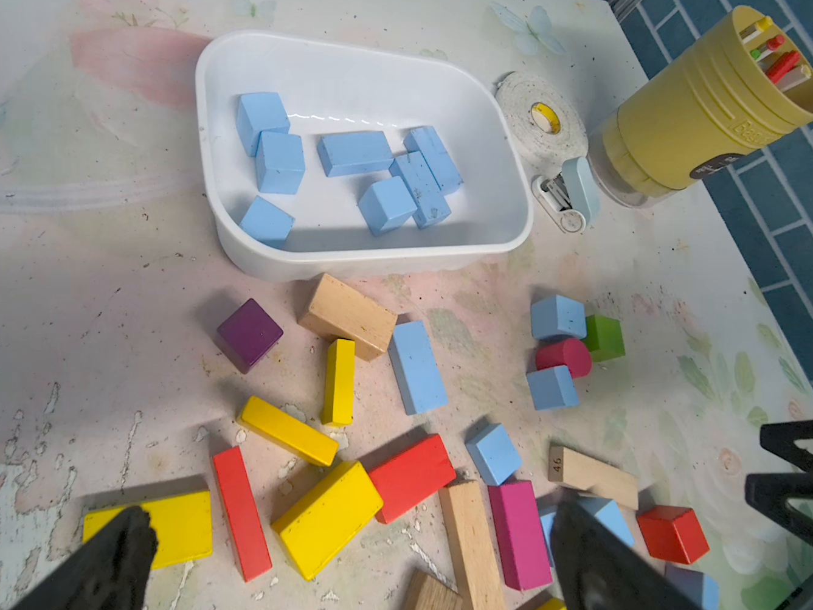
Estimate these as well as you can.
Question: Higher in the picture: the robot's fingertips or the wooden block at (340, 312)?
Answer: the wooden block at (340, 312)

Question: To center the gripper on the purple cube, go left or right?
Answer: left

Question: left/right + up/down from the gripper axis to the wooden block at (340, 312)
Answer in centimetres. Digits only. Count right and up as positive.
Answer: [-0.6, -5.6]

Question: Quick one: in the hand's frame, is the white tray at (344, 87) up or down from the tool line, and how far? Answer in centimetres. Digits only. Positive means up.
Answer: 6.5

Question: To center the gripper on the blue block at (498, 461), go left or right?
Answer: right

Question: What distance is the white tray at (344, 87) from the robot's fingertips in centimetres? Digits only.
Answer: 31.6

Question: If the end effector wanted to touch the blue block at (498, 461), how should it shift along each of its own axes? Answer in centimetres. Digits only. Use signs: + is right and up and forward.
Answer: [10.6, -15.4, 14.2]

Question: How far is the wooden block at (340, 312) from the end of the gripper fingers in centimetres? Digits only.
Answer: 18.0

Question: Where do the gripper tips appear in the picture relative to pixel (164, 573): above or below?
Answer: above

